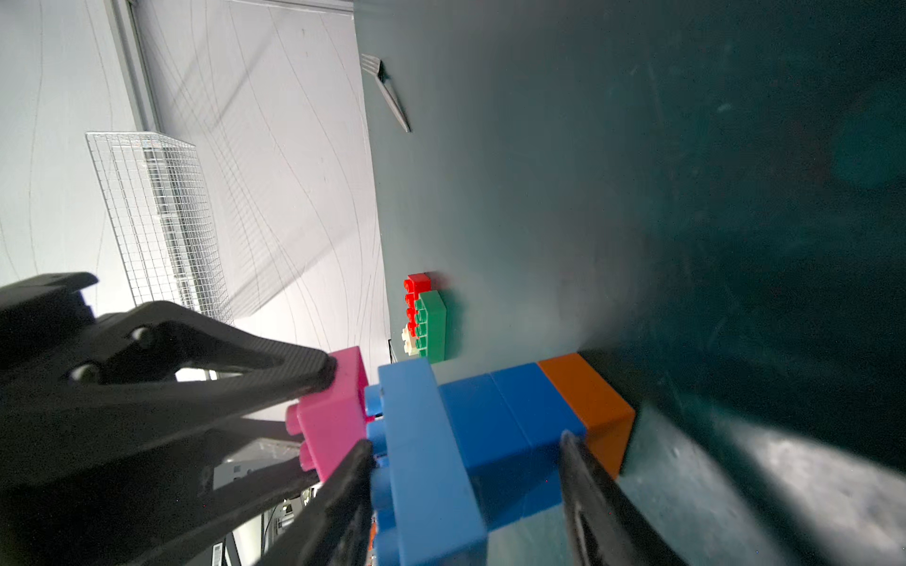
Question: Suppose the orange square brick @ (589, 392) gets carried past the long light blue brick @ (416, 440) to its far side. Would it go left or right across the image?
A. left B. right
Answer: A. left

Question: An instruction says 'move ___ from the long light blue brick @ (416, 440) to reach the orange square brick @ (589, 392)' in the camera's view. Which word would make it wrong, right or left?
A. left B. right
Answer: A. left

